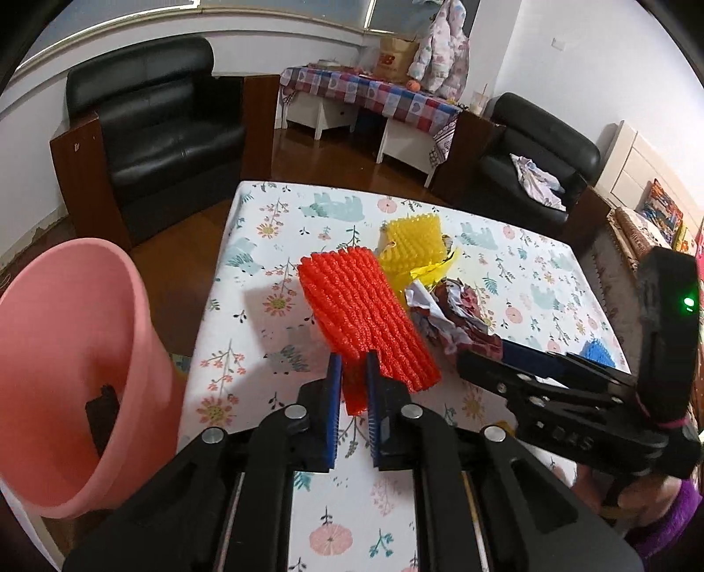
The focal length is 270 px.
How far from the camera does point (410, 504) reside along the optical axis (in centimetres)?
12.0

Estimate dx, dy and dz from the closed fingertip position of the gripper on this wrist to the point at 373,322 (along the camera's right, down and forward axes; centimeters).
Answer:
(1.1, -1.7, 1.1)

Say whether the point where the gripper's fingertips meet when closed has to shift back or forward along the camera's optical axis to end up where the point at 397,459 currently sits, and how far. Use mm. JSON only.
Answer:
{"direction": "back", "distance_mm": 66}

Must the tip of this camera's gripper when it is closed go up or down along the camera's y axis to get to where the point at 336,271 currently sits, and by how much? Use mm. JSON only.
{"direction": "up", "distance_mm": 45}

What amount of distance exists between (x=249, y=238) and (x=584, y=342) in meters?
0.392

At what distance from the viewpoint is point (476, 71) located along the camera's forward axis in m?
1.230

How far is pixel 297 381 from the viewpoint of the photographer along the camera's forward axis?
16.1cm

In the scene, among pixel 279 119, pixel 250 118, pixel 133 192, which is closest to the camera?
pixel 133 192

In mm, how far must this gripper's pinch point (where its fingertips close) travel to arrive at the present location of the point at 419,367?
39

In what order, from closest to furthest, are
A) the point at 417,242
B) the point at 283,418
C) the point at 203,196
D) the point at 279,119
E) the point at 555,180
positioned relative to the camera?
the point at 283,418
the point at 417,242
the point at 203,196
the point at 555,180
the point at 279,119

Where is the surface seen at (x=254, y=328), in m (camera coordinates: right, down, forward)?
(-0.068, 0.027, 0.176)

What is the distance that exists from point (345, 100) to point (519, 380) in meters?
1.776

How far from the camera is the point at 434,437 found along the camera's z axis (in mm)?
66

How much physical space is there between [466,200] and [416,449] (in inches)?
58.41

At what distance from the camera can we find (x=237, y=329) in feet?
0.556

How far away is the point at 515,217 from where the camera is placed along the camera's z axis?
113.8 centimetres

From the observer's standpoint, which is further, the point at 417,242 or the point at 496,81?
the point at 496,81

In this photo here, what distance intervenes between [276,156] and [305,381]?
1603mm

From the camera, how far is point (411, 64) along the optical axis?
123.4cm

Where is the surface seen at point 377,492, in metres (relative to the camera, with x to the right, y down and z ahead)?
(0.013, 0.116, 0.123)

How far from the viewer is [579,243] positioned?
0.995m

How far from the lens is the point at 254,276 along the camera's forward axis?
203 millimetres

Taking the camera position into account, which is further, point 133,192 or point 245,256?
point 133,192

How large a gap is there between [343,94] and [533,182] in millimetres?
1215

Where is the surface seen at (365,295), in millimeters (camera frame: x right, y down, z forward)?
(7, 3, 147)

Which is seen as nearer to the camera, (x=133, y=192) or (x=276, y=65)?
(x=133, y=192)

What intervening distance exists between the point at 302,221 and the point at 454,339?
177 mm
